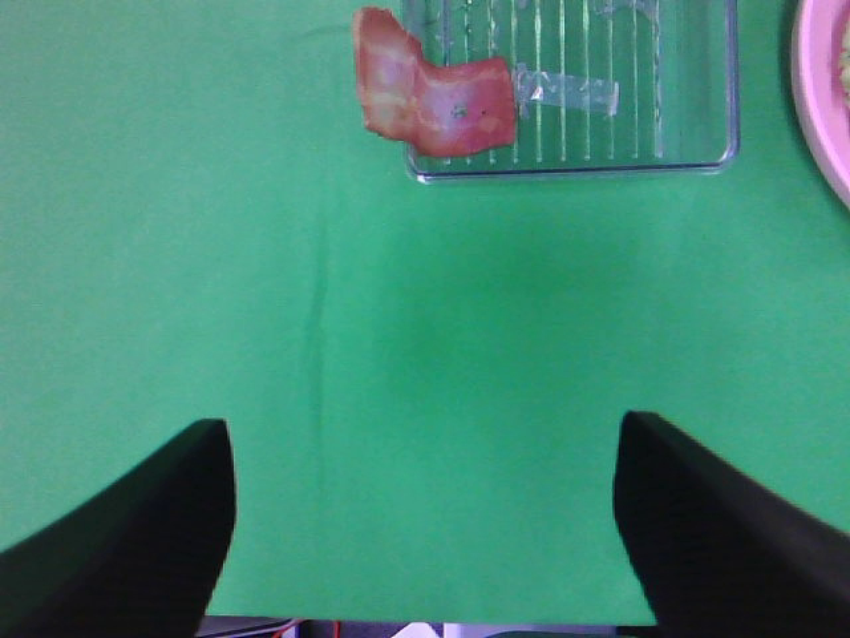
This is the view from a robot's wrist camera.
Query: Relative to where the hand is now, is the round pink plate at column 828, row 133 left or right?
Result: Going by the photo, right.
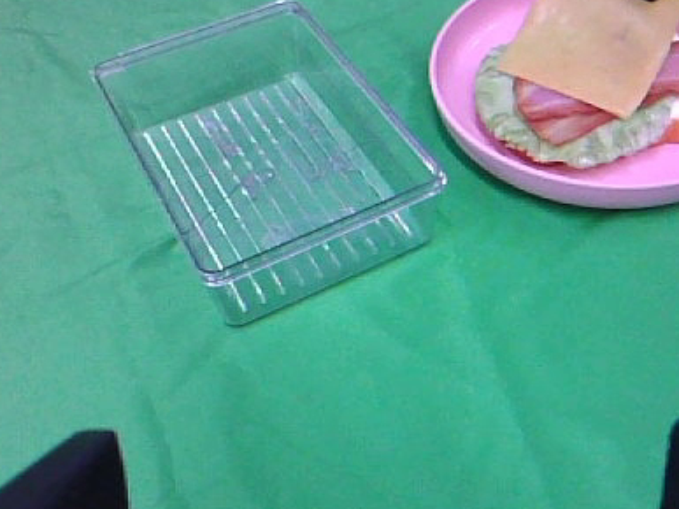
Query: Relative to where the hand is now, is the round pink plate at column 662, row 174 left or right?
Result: Going by the photo, right.
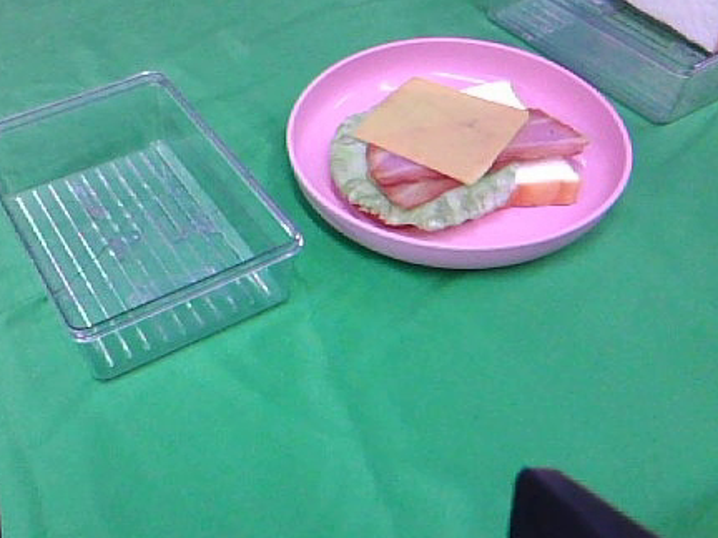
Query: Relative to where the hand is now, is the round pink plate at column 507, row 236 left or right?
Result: Going by the photo, right.
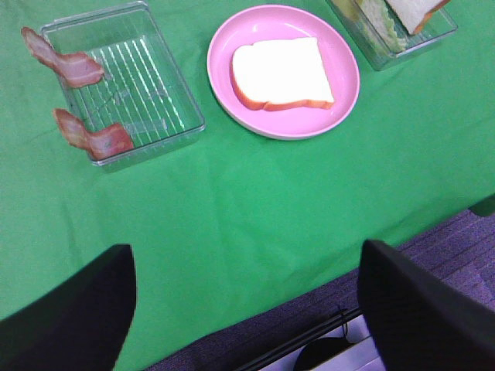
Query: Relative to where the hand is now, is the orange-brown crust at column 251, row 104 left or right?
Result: Going by the photo, right.
